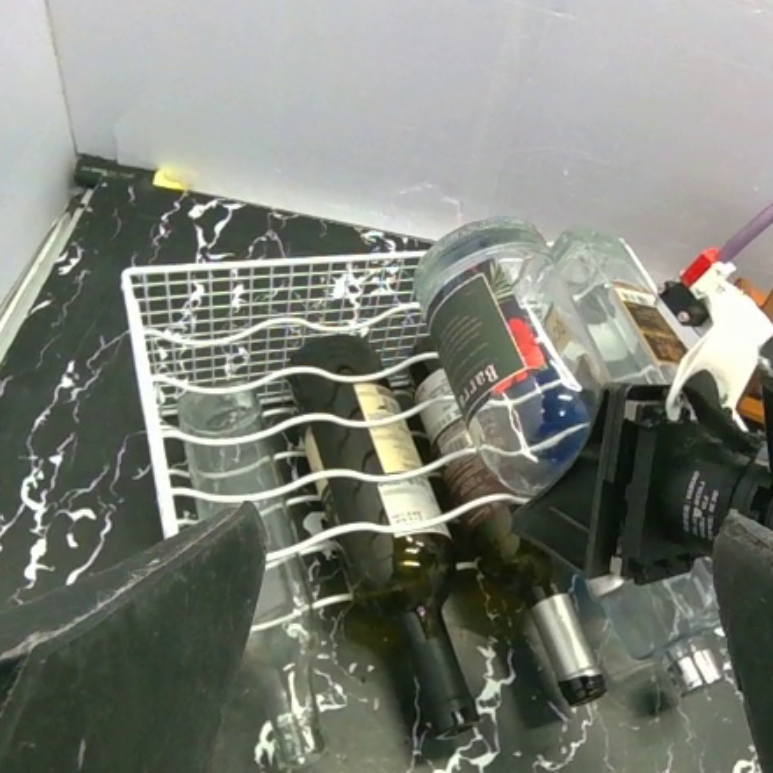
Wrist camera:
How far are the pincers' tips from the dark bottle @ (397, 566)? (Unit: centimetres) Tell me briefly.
34.4 cm from the fingertips.

